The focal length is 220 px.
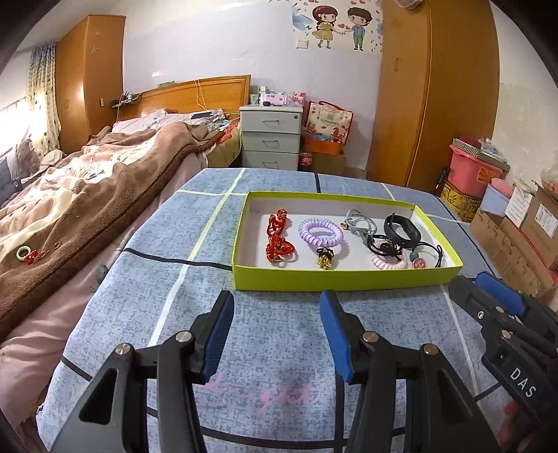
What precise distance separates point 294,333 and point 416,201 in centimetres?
38.6

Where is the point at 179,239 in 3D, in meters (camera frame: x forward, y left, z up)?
(0.257, 0.124, 0.001)

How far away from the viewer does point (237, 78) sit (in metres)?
1.33

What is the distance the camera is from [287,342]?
165 millimetres

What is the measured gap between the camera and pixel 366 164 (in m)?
1.73

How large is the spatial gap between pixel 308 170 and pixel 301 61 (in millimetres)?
943

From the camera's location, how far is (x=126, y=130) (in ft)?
4.34

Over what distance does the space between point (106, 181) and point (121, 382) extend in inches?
30.59

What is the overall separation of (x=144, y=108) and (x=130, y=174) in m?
1.62

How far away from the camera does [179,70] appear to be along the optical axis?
134.3 cm

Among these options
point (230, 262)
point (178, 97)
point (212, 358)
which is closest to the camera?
point (212, 358)

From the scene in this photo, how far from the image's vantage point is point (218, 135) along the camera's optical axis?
3.766ft

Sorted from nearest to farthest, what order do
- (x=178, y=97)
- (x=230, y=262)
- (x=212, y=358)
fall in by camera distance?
(x=212, y=358)
(x=230, y=262)
(x=178, y=97)

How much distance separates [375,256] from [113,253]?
0.53 meters

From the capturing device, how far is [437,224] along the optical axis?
12.46 inches

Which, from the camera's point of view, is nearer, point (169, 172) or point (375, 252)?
point (375, 252)

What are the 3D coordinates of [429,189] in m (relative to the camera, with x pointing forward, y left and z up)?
(0.954, -0.867, 0.285)

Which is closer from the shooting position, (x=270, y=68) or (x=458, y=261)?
(x=458, y=261)

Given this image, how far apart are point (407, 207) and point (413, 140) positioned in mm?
873

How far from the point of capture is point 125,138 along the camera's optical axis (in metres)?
1.18

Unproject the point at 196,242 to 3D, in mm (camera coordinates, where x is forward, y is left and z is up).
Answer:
(254, 99, -2)

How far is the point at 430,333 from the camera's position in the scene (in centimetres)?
16.2

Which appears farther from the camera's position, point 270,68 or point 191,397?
point 270,68
